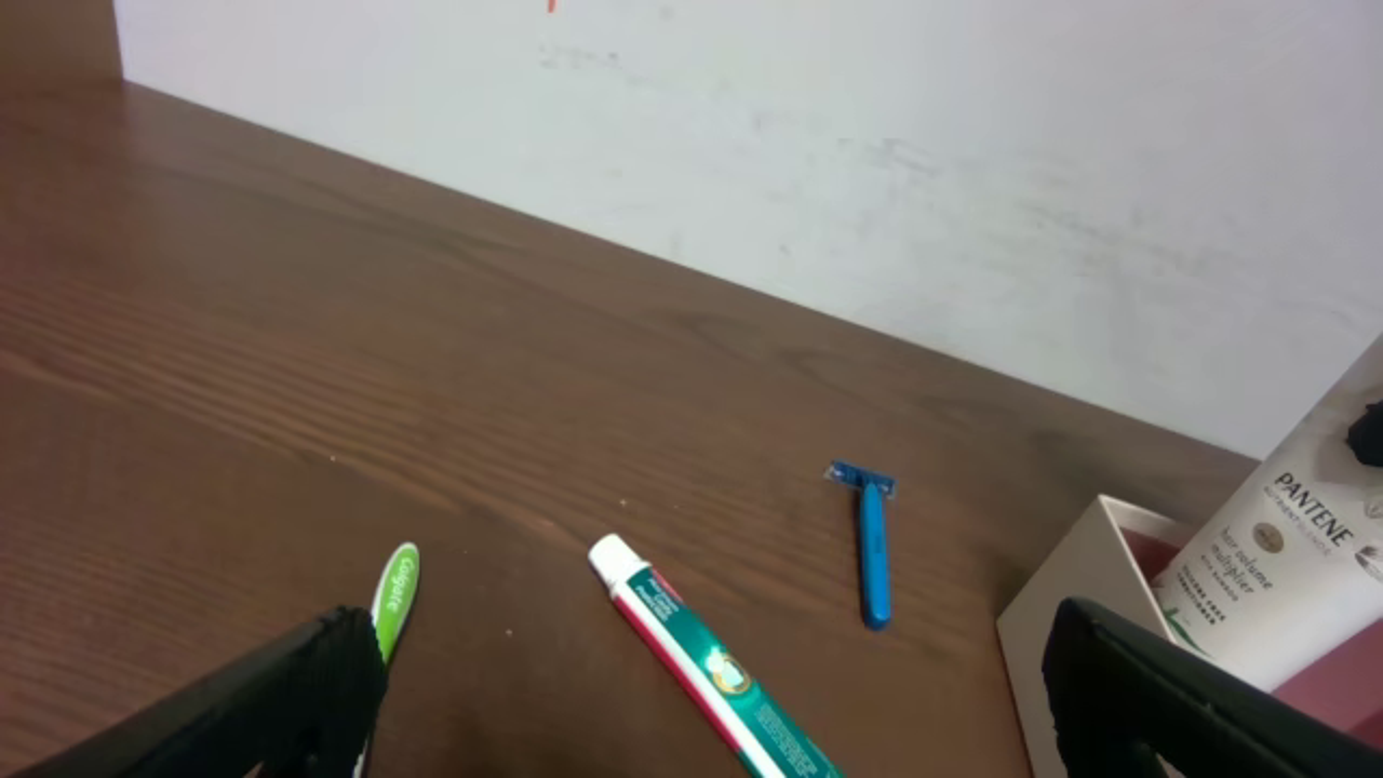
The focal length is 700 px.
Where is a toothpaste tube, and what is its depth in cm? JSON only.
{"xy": [757, 727], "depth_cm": 25.4}
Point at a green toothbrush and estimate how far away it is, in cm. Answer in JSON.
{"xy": [396, 591], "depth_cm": 26.1}
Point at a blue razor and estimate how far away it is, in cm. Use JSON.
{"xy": [861, 478], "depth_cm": 40.8}
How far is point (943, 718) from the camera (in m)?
0.300
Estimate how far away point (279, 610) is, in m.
0.252
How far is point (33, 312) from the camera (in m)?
0.337
